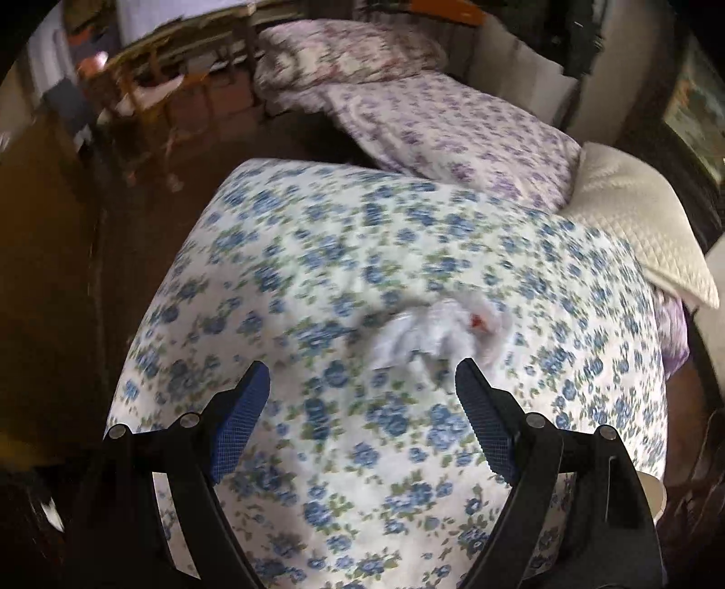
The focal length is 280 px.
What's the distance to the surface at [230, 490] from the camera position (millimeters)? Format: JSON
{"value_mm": 116}
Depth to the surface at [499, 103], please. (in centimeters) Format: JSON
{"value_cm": 84}
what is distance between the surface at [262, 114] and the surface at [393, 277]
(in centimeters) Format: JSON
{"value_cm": 165}
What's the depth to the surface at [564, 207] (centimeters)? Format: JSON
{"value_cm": 50}
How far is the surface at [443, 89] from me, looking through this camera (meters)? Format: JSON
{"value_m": 0.91}
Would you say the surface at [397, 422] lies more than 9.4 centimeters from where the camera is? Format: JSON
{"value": true}
